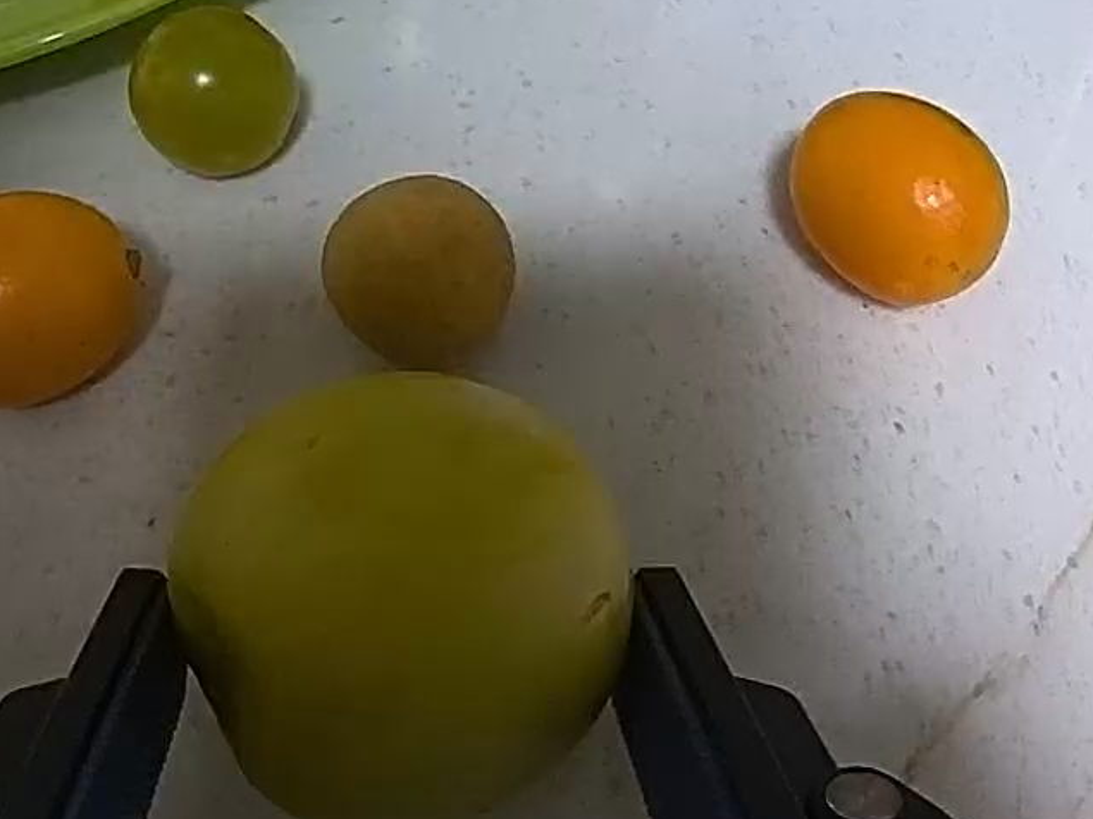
Give me the width of the large yellow-green fruit @ x=405, y=563, please. Give it in cm. Number only.
Answer:
4.5
